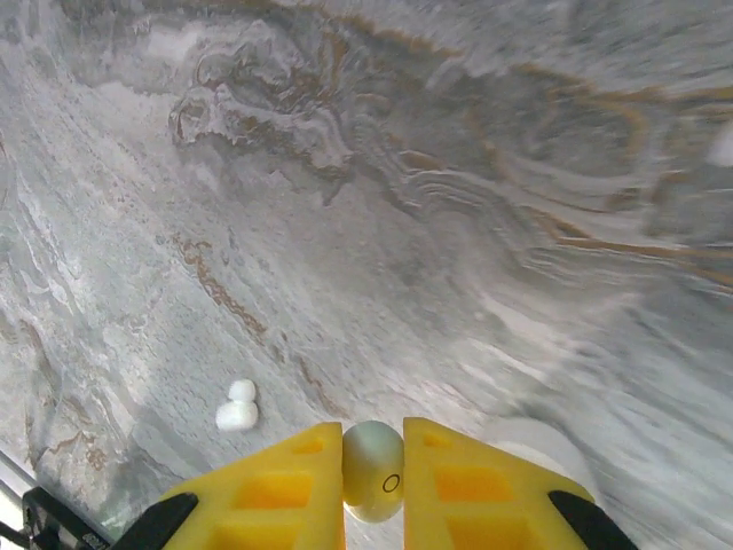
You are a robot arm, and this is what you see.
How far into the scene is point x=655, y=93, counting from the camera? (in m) 0.121m
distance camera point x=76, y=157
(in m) 0.259m
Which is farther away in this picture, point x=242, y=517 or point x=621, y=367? Point x=621, y=367
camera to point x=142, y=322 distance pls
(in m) 0.249m
